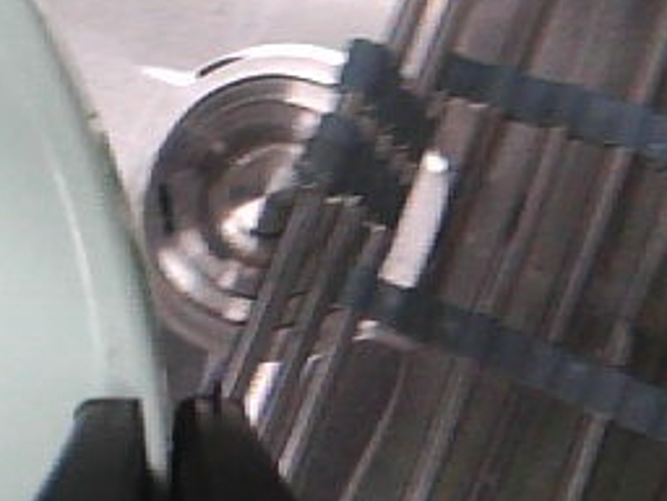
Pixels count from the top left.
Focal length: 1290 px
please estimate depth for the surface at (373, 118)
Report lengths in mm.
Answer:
Roughly 335 mm from the viewpoint.
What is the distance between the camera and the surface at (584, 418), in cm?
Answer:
38.0 cm or so.
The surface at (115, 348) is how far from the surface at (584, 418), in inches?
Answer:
~10.4 in
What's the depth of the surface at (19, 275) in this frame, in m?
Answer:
It's roughly 0.143 m from the lens.
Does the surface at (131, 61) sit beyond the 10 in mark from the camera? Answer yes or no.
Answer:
Yes
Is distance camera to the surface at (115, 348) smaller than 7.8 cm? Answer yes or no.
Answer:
No
